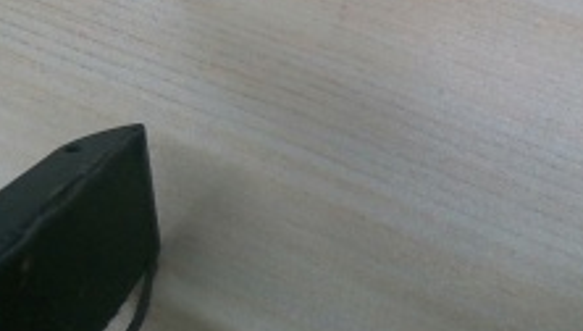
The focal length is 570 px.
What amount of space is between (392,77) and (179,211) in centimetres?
4.6

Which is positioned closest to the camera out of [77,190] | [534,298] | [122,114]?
[77,190]

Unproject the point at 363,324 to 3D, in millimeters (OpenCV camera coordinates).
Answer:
(12, 25, 94)

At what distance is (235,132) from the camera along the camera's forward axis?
11.0 centimetres

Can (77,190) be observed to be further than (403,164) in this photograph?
No

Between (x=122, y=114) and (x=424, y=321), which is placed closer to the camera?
(x=424, y=321)

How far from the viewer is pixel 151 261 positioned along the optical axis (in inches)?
3.88

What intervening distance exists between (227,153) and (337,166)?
0.067ft

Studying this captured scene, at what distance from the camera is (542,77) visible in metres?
0.104

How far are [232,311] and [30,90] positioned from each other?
60 millimetres

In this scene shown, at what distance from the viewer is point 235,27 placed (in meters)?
0.118

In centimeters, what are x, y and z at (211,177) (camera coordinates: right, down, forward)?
(-1.4, 0.2, 10.7)

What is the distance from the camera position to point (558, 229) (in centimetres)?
9.4

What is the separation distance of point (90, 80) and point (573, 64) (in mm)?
95

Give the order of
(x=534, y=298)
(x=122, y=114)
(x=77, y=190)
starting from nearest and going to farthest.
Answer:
(x=77, y=190), (x=534, y=298), (x=122, y=114)

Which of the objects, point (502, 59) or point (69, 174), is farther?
point (502, 59)

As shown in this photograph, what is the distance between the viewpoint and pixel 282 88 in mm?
112

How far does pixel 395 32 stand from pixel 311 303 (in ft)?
0.180

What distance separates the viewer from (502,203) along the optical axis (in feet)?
0.318

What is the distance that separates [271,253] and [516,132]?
0.161 ft

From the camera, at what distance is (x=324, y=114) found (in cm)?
10.8

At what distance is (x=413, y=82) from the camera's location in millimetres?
108

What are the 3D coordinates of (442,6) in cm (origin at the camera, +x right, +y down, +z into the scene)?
(3.1, -3.3, 11.3)
